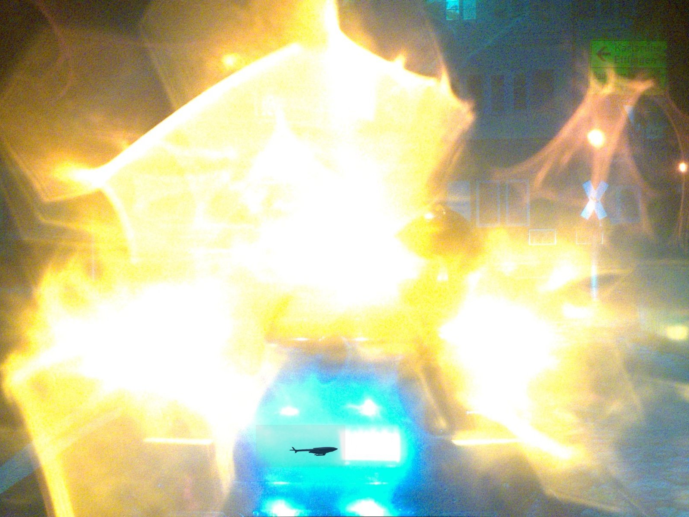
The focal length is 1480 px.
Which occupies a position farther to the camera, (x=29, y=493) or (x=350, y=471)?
(x=29, y=493)

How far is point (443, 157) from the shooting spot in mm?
50112

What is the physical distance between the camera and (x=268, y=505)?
18.7 feet

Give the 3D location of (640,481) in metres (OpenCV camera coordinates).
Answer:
(1.63, 1.22, 8.09)

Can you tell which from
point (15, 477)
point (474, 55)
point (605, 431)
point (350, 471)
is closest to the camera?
point (350, 471)

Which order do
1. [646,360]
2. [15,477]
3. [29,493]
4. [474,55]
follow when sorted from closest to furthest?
[29,493]
[15,477]
[646,360]
[474,55]

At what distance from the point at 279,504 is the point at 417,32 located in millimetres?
45530

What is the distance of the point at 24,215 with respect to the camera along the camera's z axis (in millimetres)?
51894

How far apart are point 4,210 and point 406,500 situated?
47.7 metres

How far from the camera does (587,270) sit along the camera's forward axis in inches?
1079

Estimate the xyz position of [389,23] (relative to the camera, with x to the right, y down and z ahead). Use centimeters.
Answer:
(153, -799, 5045)

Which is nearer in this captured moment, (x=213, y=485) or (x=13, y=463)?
(x=213, y=485)

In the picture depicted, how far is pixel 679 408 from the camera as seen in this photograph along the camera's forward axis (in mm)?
10979

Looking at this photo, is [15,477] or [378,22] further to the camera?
[378,22]

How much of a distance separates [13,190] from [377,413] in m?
47.6

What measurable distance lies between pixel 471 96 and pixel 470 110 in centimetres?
47

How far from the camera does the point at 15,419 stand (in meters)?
11.6

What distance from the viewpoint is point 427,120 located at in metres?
50.1

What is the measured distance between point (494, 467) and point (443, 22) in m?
45.3

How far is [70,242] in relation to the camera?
5105cm

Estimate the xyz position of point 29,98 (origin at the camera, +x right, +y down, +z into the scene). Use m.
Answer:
(-14.65, -7.42, 68.66)

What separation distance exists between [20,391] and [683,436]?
6512 mm

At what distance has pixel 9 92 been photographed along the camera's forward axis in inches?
2703
